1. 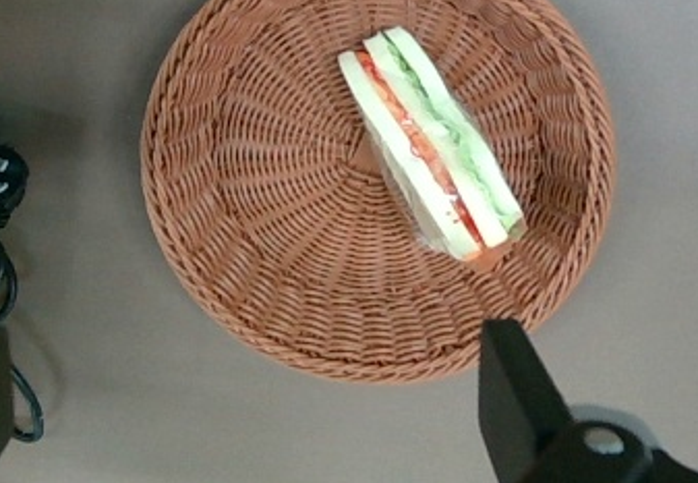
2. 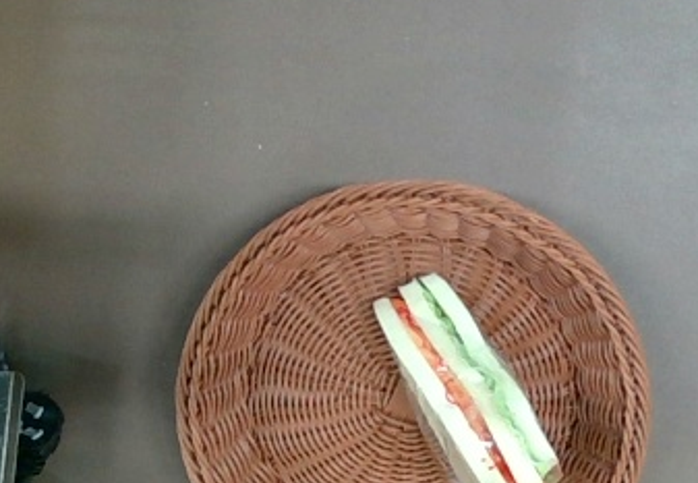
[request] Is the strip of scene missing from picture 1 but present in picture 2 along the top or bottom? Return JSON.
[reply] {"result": "top"}
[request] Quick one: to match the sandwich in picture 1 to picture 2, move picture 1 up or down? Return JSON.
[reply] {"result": "down"}
